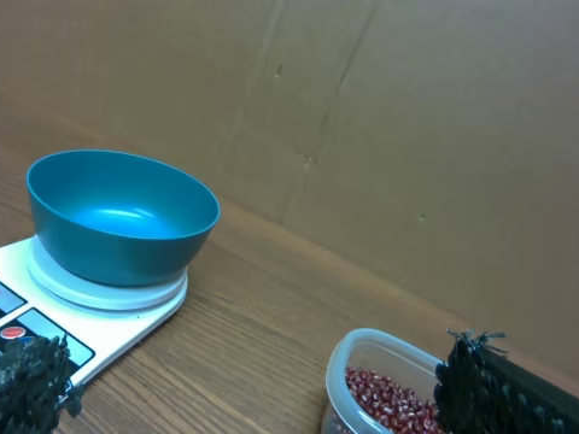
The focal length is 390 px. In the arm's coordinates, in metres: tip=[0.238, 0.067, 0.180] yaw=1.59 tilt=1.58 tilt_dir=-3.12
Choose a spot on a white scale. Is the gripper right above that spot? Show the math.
White scale: at (4, 297)
Spot straight below the gripper: below the picture
Error right in the picture: about -0.149 m
Error up in the picture: about 0.175 m
Picture right, in the arm's axes = (cos(yaw), sin(yaw)) = (cos(1.59), sin(1.59)) = (-0.019, 1.000)
Picture up, in the arm's axes = (-sin(yaw), cos(yaw)) = (-1.000, -0.019)
Move = error right * picture right + error up * picture up = -0.149 * (-0.019, 1.000) + 0.175 * (-1.000, -0.019) = (-0.172, -0.152) m
Target = tip + move = (0.238, 0.067) + (-0.172, -0.152) = (0.066, -0.085) m
Distance to move = sqrt((-0.172)^2 + (-0.152)^2) = 0.230 m
Lined up (within 0.02 m)? 0.230 >= 0.02, so no
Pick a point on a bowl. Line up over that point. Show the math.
Bowl: at (127, 212)
Spot straight below the gripper: below the picture
Error right in the picture: about -0.102 m
Error up in the picture: about 0.312 m
Picture right, in the arm's axes = (cos(yaw), sin(yaw)) = (cos(1.59), sin(1.59)) = (-0.019, 1.000)
Picture up, in the arm's axes = (-sin(yaw), cos(yaw)) = (-1.000, -0.019)
Move = error right * picture right + error up * picture up = -0.102 * (-0.019, 1.000) + 0.312 * (-1.000, -0.019) = (-0.310, -0.108) m
Target = tip + move = (0.238, 0.067) + (-0.310, -0.108) = (-0.072, -0.041) m
Distance to move = sqrt((-0.310)^2 + (-0.108)^2) = 0.328 m
Lined up to begin with (within 0.02 m)? 0.328 >= 0.02, so no
